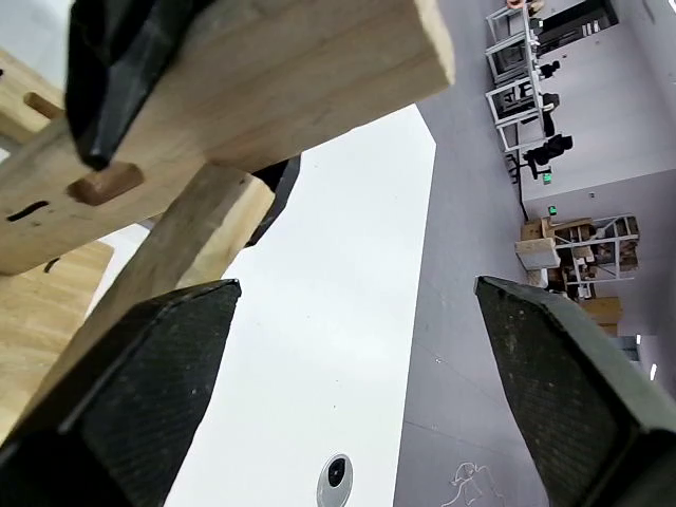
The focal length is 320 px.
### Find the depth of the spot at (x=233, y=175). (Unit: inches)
About 3.8 in from the camera.

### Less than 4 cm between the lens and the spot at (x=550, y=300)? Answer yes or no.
no

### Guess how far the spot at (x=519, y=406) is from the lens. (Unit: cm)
About 7.7 cm.

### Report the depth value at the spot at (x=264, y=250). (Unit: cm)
That's 31.8 cm.

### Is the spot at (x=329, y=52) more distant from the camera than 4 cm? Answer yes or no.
yes

